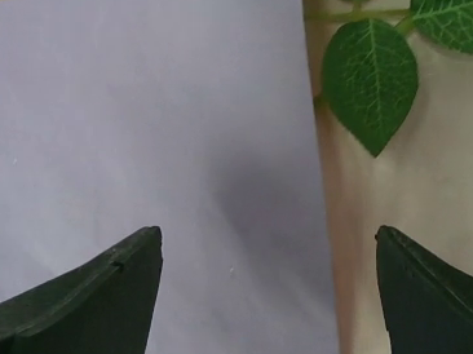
In the gripper's forward direction, the gap from the tips to the purple paper seen at x=36, y=127 measures 8.3 centimetres.
